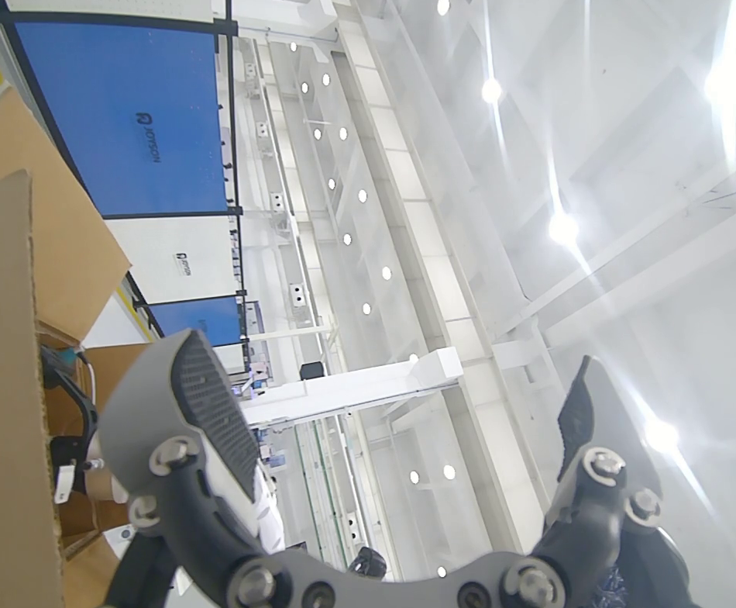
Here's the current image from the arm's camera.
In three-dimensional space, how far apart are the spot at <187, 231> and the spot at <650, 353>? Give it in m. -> 6.05
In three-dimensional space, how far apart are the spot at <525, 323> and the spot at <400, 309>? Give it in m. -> 3.33
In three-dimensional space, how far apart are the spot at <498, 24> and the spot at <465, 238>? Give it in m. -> 4.08
